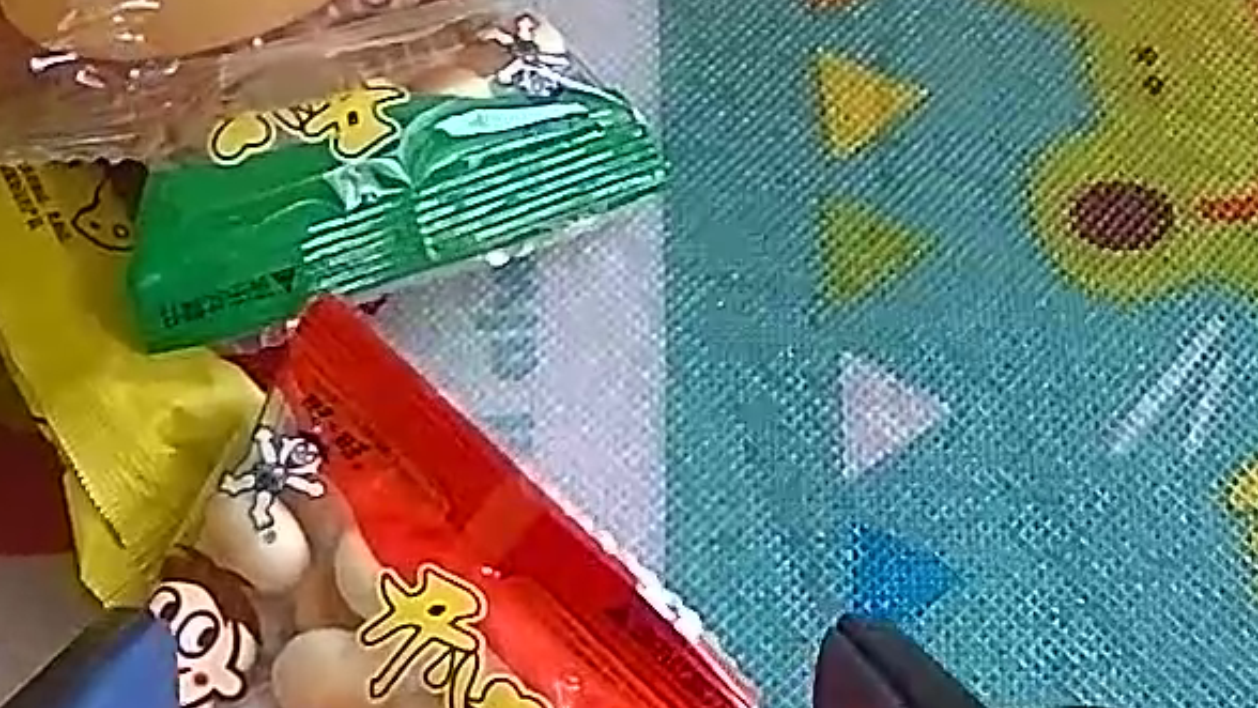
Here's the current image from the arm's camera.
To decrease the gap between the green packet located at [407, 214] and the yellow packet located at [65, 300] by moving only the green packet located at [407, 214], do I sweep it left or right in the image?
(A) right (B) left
(B) left
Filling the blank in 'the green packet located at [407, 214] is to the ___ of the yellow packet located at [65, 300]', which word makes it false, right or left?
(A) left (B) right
(A) left
